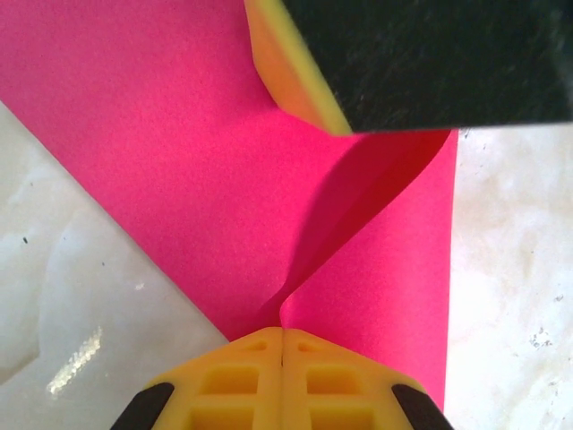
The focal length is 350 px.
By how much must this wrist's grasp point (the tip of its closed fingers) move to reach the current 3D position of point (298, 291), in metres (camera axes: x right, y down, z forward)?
(0.004, -0.013, 0.008)

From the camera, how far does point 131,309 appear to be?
9.3 cm

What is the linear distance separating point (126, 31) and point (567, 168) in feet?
0.48

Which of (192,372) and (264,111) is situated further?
(264,111)

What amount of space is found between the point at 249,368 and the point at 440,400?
0.255 ft

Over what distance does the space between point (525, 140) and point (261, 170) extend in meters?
0.09

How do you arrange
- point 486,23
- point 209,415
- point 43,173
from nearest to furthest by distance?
point 486,23 < point 209,415 < point 43,173

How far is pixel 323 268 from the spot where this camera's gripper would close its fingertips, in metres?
0.03

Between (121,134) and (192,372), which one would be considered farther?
(121,134)

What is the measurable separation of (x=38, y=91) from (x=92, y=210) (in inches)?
1.24

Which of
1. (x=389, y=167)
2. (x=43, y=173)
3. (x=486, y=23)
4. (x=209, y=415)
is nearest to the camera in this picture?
(x=486, y=23)

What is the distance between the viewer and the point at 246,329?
0.10 meters

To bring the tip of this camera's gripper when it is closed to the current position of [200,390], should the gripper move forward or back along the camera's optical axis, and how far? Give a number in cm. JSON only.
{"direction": "back", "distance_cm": 3.0}

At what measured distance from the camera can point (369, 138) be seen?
10.5 centimetres

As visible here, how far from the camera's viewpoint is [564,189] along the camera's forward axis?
0.12 m

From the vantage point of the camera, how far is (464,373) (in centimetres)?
11.5

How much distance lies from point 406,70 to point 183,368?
0.07 meters

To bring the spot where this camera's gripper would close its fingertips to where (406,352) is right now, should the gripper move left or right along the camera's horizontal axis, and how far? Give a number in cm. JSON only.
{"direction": "right", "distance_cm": 3.8}

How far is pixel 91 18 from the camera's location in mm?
87

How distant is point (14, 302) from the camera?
87 mm

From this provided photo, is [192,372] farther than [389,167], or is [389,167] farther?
[389,167]

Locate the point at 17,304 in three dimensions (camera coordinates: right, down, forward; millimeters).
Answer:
(-66, 21, 87)

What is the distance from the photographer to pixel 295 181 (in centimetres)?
10.1

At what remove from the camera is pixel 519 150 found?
0.382 feet

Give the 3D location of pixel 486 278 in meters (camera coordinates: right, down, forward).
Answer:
(0.068, 0.020, 0.116)

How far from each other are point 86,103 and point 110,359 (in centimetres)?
6.7

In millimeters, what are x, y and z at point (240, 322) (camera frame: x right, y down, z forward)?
(-11, 29, 99)
